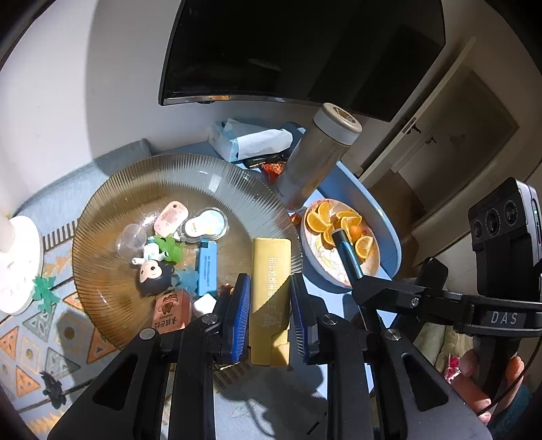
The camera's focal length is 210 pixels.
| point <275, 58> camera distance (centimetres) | 21 |
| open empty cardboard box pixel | not visible |
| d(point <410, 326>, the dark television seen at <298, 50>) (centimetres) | 41 |
